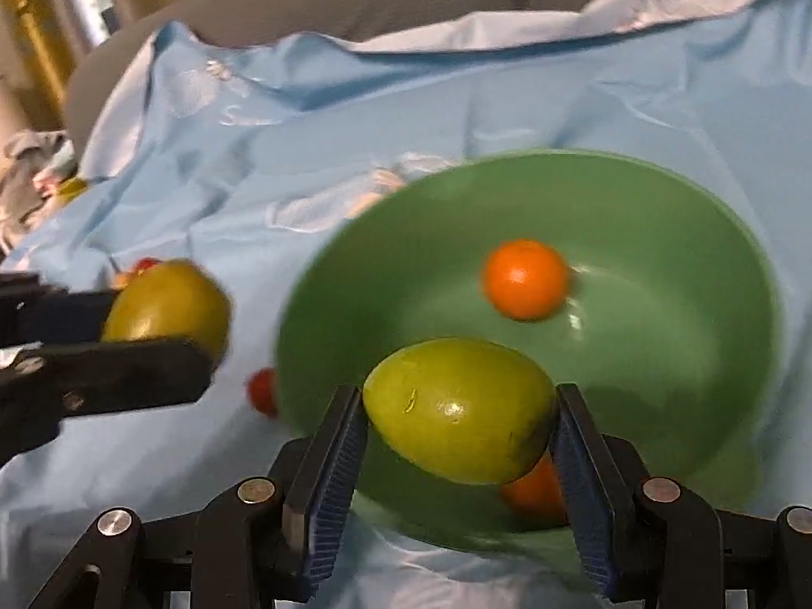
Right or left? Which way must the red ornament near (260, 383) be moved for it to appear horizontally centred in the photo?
right
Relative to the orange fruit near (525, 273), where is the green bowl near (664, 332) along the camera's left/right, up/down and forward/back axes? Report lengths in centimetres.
7.4 to the right, 3.1 down, 1.5 back
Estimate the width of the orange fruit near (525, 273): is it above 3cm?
yes
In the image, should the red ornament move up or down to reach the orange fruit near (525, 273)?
up
